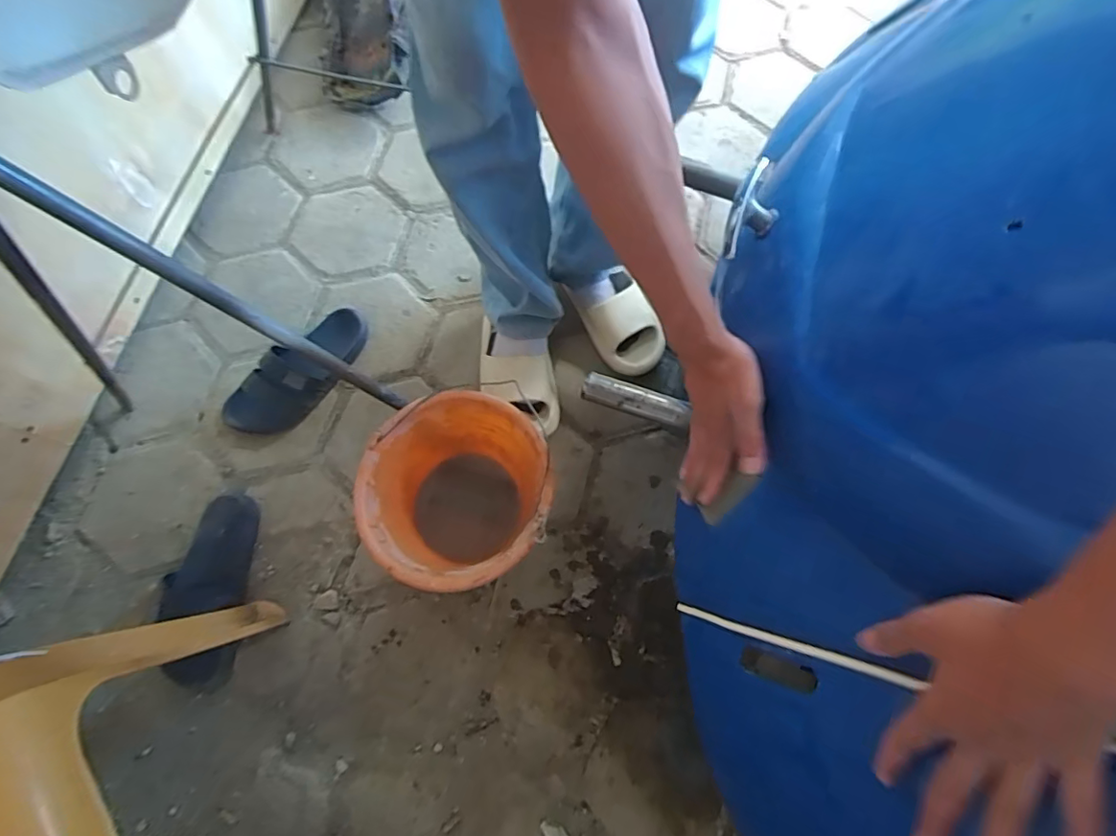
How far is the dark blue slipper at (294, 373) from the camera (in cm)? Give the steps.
Edge pixels: (351, 309), (245, 432)
True size parallel to the image plane: about 25.6 cm
Size in pixels = sqrt((351 - 245)^2 + (432 - 309)^2) = 162 px
Focal length: about 550 px
Distance from the camera = focal length * true size / size in pixels = 550 * 25.6 / 162 = 86.9 cm
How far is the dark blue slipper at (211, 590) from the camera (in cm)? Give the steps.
Edge pixels: (221, 494), (186, 688)
True size parallel to the image plane: about 27.6 cm
Size in pixels = sqrt((221 - 186)^2 + (688 - 494)^2) = 197 px
Distance from the camera = focal length * true size / size in pixels = 550 * 27.6 / 197 = 77.1 cm
